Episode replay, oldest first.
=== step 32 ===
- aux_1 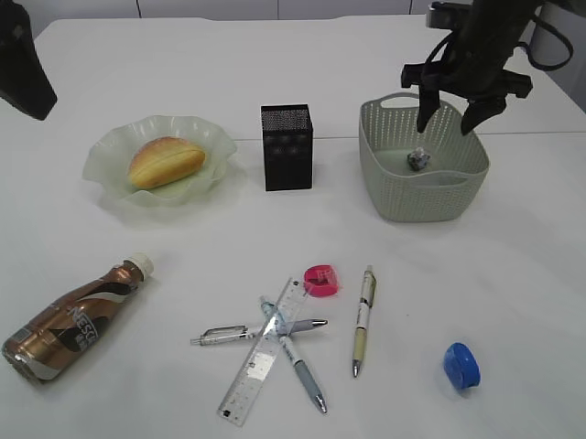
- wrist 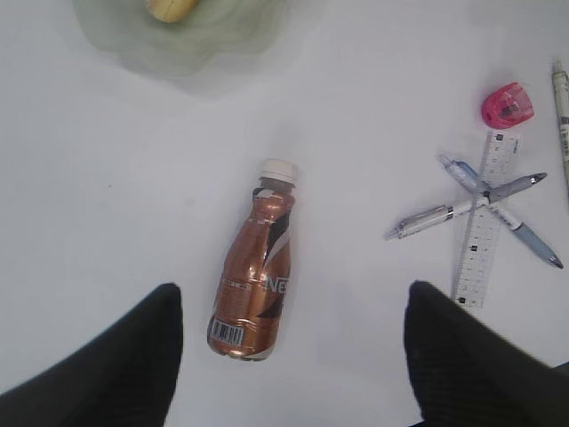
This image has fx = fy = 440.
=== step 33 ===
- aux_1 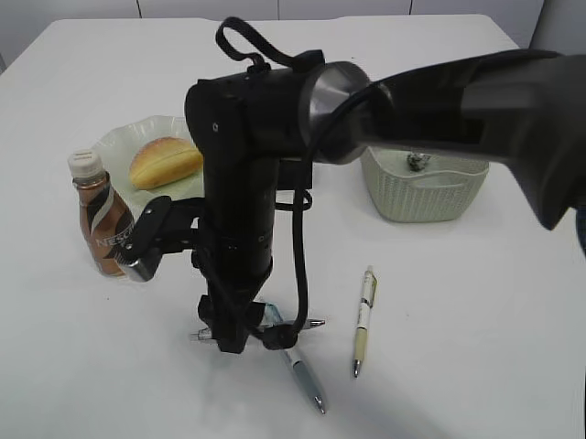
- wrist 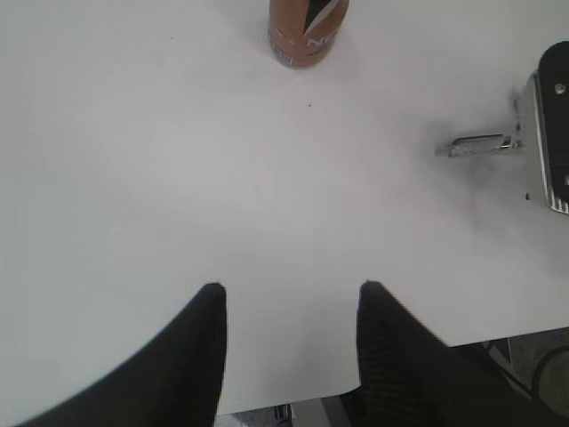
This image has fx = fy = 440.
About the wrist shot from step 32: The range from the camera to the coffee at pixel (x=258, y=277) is 35.0 cm.
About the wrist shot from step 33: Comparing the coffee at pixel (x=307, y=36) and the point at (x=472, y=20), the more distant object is the point at (x=472, y=20).
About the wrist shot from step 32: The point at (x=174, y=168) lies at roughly 41.1 cm from the camera.
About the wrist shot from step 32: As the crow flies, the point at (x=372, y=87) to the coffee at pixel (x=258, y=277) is 20.9 cm.
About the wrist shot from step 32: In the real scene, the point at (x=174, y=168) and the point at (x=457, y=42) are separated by 29.3 cm, point to point.
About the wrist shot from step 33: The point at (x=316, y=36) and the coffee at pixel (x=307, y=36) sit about 0.6 cm from each other.
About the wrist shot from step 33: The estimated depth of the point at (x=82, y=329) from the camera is 36.8 cm.
